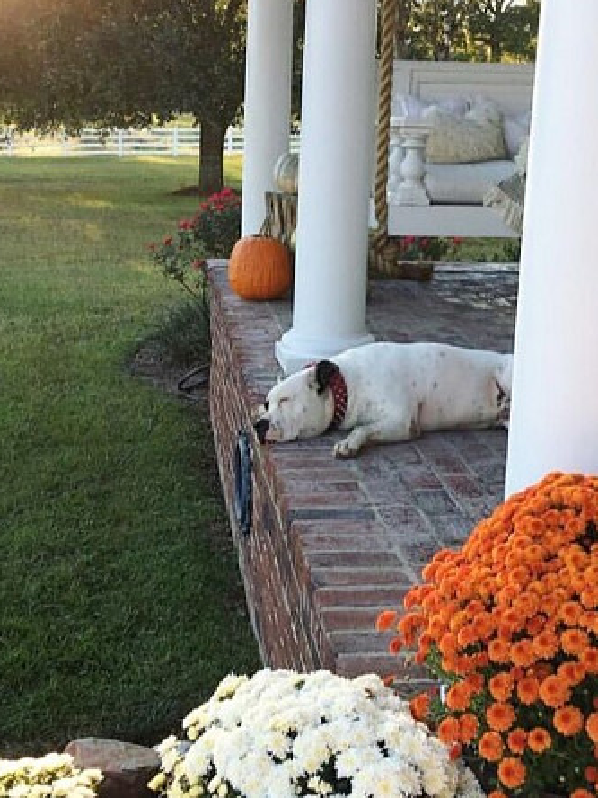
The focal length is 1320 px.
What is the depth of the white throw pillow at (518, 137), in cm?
726.6
